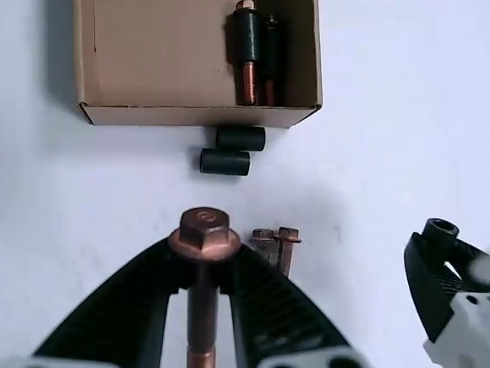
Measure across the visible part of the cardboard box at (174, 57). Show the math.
Real size ≈ 16.2 cm
Edge pixels: (75, 57), (319, 57)
Apparent size = 319 - 75 = 244 px
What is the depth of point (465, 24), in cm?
36.1
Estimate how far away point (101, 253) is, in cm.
27.0
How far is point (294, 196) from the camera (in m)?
0.302
